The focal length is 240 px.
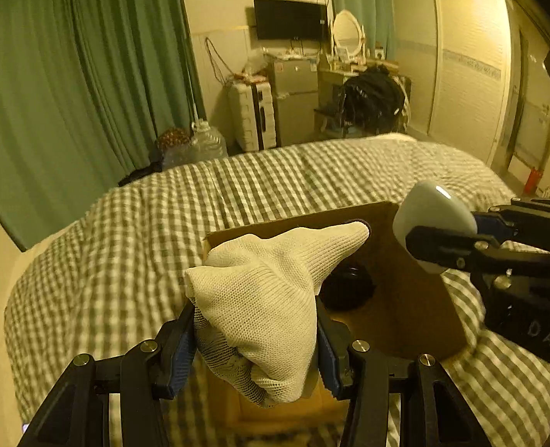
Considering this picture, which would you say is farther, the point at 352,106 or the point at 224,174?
the point at 352,106

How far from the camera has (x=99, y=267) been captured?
0.226 metres

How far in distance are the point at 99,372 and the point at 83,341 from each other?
0.182 meters

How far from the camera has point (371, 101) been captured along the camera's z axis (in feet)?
3.896

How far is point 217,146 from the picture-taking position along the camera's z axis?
1536 mm

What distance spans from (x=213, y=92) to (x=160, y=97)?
0.485 meters

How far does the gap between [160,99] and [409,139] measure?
203.5 centimetres

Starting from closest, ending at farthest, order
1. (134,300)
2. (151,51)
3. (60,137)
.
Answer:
(134,300) → (60,137) → (151,51)

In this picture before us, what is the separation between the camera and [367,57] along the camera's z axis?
1.962m

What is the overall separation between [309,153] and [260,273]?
0.460m

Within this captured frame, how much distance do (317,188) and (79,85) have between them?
1.999m

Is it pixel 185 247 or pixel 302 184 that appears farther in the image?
pixel 302 184

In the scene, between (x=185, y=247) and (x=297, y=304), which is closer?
(x=297, y=304)

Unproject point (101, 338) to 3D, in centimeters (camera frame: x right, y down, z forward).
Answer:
(-17.2, 11.3, 16.9)

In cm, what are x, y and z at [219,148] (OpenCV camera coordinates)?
(-37.5, -52.2, 155.5)

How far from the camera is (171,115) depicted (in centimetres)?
194.5

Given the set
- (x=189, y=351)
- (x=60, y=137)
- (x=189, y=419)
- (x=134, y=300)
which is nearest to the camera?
(x=189, y=351)

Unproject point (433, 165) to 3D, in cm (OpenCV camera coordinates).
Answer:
(42.3, -16.0, 51.9)

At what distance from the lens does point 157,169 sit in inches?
75.57

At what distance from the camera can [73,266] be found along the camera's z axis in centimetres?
29.6

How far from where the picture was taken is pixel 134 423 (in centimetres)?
3.5

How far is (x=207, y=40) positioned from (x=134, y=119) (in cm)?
95.7

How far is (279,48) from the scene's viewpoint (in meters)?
1.773
